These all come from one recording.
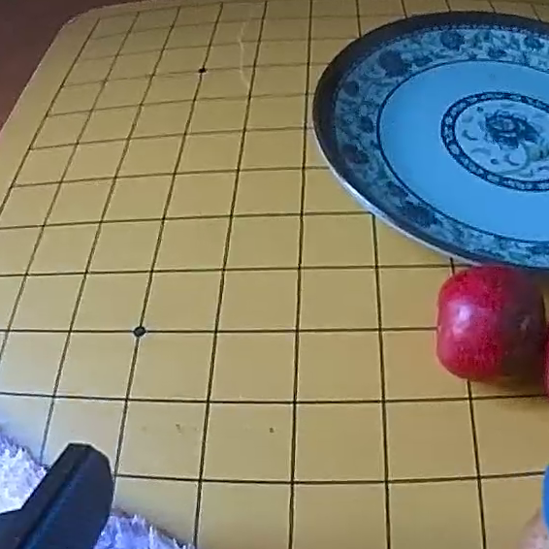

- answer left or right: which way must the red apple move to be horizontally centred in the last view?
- Left.
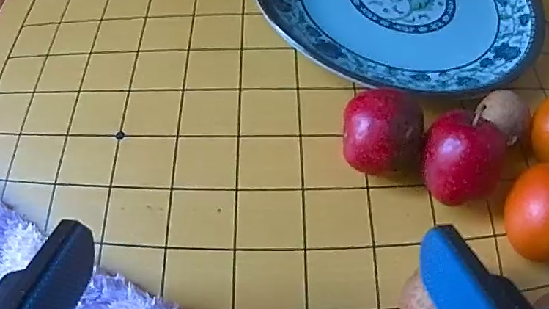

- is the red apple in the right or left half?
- Right.
